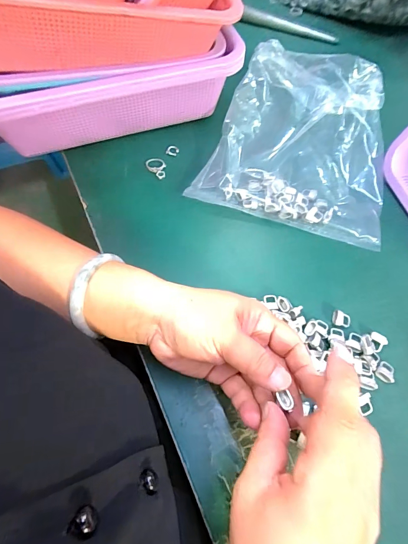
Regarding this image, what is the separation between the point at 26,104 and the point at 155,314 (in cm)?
24.1

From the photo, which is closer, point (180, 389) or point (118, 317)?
point (118, 317)

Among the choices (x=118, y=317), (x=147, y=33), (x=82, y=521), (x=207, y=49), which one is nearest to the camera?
(x=82, y=521)

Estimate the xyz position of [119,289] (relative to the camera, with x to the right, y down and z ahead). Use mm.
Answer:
(-60, 12, 241)

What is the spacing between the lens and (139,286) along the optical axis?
0.24 metres

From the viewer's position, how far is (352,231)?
1.174 ft

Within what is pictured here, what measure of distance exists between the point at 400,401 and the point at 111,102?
0.40 meters

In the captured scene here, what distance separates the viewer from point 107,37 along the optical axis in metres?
0.31

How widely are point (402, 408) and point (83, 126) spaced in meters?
0.42

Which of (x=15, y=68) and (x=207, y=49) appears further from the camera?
(x=207, y=49)

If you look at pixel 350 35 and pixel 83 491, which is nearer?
pixel 83 491

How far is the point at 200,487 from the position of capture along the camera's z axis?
0.818ft

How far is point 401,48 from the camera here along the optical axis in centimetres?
54.0

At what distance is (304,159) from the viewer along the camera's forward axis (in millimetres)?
394

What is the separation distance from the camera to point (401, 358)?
29.6 centimetres

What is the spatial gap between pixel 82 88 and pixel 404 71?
0.51 meters

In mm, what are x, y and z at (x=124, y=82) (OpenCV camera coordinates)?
(-80, -191, 333)

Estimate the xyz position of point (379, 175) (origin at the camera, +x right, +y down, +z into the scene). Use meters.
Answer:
(0.207, -0.113, 0.375)

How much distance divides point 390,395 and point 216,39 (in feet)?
1.34

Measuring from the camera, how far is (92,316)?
0.24 meters

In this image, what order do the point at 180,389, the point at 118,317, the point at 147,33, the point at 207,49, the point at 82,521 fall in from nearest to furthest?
the point at 82,521
the point at 118,317
the point at 180,389
the point at 147,33
the point at 207,49

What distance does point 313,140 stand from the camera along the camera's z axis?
399mm

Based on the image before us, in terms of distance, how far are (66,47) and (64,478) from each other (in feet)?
1.14
